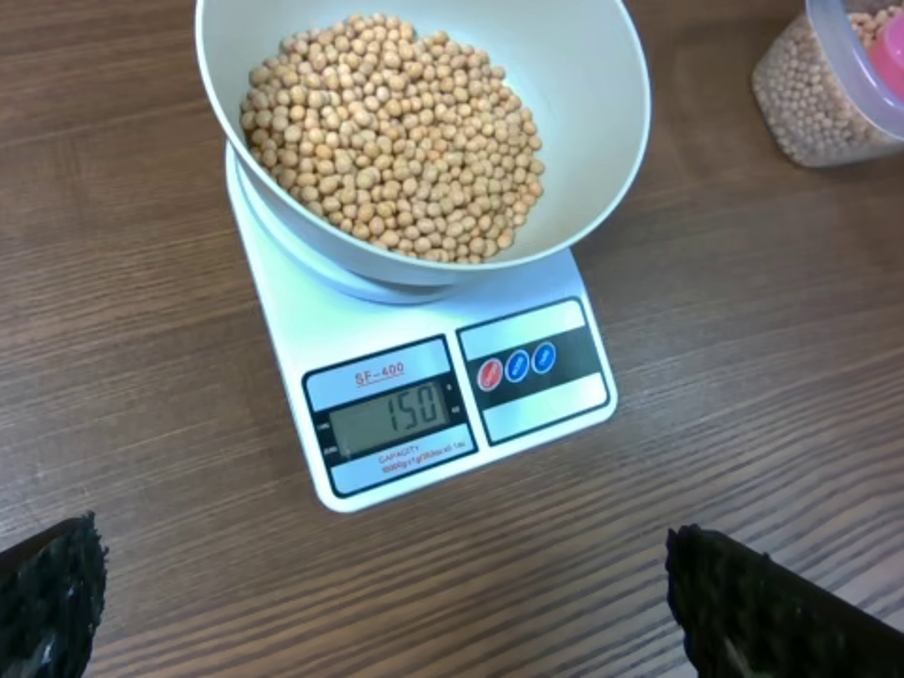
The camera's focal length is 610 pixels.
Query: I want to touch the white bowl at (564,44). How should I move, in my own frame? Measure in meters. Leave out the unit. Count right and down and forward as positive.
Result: 0.071, -0.072, 0.222
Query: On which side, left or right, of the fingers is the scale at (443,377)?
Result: right
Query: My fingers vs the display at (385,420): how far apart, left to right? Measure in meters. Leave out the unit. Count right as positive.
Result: -0.006
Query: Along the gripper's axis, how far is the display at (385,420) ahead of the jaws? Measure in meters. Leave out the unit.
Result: 0.153
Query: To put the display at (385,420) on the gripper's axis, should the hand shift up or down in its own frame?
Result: down
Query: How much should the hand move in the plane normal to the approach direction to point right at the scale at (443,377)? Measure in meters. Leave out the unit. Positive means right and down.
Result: 0.019, 0.064
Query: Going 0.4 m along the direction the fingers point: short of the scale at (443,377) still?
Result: No
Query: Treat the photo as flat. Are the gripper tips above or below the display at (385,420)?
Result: Below
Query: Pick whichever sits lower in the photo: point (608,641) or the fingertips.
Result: Point (608,641)
